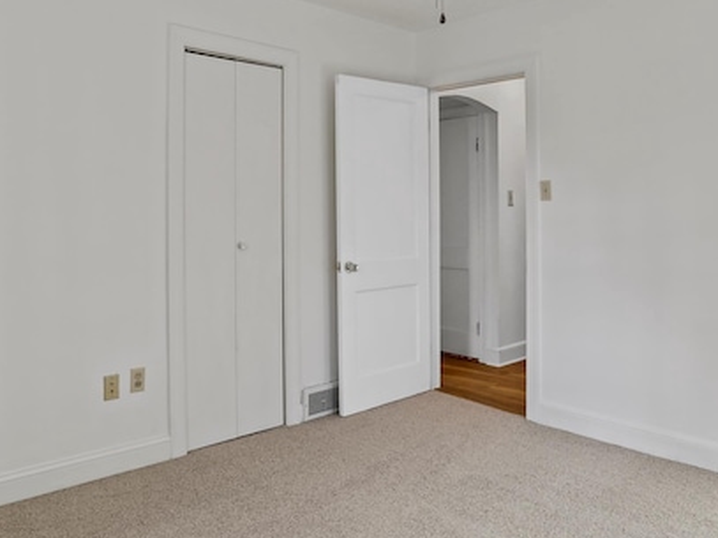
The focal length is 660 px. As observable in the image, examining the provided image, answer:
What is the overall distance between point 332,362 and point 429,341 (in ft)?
2.55

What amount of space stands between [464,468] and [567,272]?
1213 millimetres

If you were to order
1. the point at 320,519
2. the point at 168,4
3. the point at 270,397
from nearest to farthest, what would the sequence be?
the point at 320,519 < the point at 168,4 < the point at 270,397

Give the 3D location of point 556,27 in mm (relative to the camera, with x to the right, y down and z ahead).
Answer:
(1092, -1336, 3573)

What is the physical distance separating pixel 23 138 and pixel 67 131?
0.61ft

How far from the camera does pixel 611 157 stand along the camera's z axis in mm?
3414

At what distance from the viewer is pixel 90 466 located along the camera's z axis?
10.0 ft

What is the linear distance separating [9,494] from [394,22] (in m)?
3.28

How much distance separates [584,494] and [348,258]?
69.2 inches

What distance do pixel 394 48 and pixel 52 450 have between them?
3033 millimetres

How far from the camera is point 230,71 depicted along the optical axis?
3.45 meters

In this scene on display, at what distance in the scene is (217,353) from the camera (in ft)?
11.5

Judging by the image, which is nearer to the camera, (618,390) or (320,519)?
(320,519)

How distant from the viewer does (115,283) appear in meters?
3.08

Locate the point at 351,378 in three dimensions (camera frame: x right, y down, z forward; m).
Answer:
(-0.04, 0.64, 3.98)

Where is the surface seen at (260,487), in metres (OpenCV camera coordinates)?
(-0.43, 0.95, 2.98)

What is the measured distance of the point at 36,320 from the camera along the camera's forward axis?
9.40 ft

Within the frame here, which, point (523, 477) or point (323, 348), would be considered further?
point (323, 348)

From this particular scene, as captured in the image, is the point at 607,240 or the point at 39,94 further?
the point at 607,240

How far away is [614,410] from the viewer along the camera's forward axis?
11.5ft

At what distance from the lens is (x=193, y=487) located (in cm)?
298

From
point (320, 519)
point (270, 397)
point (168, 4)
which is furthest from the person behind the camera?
point (270, 397)

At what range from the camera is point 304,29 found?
12.3 ft
